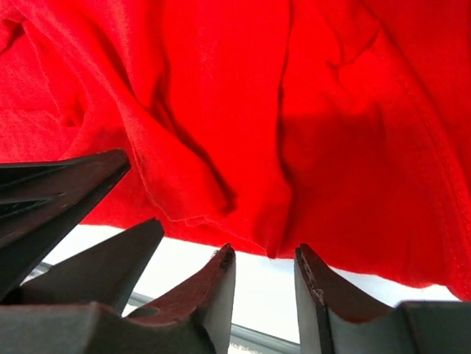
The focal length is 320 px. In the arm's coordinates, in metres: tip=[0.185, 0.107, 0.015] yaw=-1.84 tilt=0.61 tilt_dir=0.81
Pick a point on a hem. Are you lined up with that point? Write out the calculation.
Hem: at (271, 238)
Going straight down, the gripper lands at: (276, 234)
Error right in the image: about -0.002 m
Error up in the image: about -0.003 m
Image right, in the arm's axes = (cos(yaw), sin(yaw)) = (cos(-1.84), sin(-1.84)) = (-0.266, -0.964)
Image up, in the arm's axes = (-sin(yaw), cos(yaw)) = (0.964, -0.266)
Move = error right * image right + error up * image up = -0.002 * (-0.266, -0.964) + (-0.003) * (0.964, -0.266) = (-0.002, 0.003) m
New position = tip + move = (0.185, 0.107) + (-0.002, 0.003) = (0.183, 0.110) m
Length of the move = sqrt((-0.002)^2 + 0.003^2) = 0.004 m
Lined up (within 0.02 m)? 0.004 < 0.02, so yes
